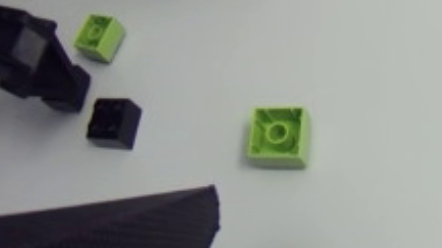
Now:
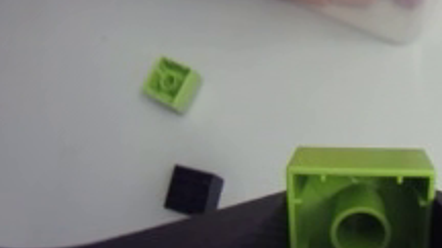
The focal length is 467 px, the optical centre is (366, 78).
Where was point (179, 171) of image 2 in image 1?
[98, 103]
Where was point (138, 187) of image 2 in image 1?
[70, 132]
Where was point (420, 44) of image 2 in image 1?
out of view
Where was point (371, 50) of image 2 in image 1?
out of view
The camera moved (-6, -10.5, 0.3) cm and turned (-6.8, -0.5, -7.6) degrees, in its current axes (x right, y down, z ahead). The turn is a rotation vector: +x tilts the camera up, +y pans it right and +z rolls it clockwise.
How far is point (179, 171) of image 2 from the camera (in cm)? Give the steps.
Match in image 1: (98, 103)
Lens distortion: too large to triangulate
Depth ≈ 28.9 cm
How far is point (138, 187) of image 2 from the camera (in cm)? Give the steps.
Match in image 1: (70, 132)
Lens distortion: too large to triangulate
Depth ≈ 30.7 cm
